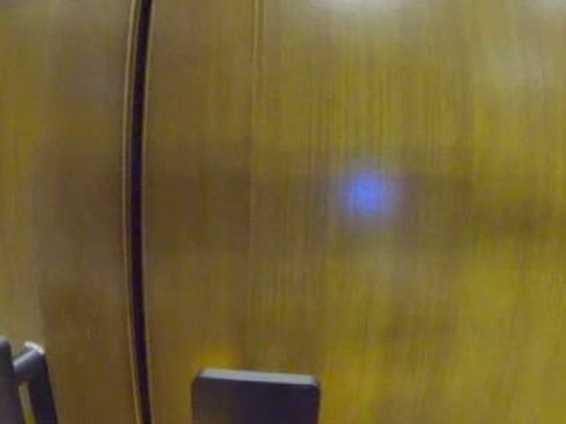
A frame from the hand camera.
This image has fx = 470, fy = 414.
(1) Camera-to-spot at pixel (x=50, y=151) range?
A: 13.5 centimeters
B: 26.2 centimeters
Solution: A
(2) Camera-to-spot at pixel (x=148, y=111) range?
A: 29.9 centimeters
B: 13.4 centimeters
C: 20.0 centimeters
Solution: B
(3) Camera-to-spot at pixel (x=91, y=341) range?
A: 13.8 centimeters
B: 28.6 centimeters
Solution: A
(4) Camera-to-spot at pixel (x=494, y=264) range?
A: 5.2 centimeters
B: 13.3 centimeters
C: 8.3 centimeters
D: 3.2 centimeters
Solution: B
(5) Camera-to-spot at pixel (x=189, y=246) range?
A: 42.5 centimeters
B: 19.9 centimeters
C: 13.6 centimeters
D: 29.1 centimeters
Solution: C
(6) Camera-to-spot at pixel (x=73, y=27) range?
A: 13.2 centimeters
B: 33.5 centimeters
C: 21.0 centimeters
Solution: A
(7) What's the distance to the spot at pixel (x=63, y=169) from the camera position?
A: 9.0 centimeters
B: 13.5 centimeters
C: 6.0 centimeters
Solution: B
